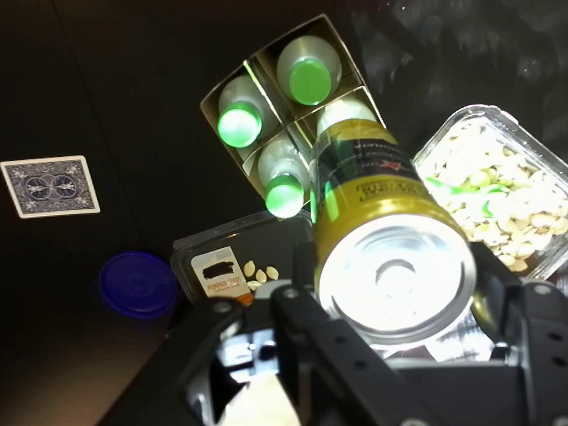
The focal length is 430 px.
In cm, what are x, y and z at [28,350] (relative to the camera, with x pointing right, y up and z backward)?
(-32.7, -17.7, -58.0)

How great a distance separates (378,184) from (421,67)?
29.3 centimetres

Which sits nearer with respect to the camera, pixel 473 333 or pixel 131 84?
pixel 131 84

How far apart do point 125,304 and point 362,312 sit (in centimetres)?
44.1

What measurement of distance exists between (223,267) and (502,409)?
0.44 metres

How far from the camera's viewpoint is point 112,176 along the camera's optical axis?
18.73 inches

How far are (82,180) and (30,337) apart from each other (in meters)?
0.24

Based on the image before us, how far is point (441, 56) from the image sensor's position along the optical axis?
1.329ft

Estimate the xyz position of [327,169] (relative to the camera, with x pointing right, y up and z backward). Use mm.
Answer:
(21, 21, -204)

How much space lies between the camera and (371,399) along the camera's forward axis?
7.4cm

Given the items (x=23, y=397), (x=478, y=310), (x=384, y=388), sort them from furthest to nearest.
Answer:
(x=23, y=397)
(x=478, y=310)
(x=384, y=388)

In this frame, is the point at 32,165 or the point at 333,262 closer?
the point at 333,262

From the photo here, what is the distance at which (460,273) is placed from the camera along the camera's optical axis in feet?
0.50

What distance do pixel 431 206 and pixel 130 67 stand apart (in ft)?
1.21

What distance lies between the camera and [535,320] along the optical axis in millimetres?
97

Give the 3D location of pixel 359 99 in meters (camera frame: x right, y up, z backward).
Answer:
(0.058, 0.087, -0.331)

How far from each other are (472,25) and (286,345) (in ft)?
1.28

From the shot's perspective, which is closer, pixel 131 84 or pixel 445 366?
pixel 445 366

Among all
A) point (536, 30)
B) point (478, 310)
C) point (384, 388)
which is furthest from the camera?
point (536, 30)

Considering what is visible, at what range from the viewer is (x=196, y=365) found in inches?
3.75

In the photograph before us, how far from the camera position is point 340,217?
0.16 metres

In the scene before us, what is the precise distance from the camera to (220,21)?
40.7cm

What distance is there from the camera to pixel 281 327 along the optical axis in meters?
0.11
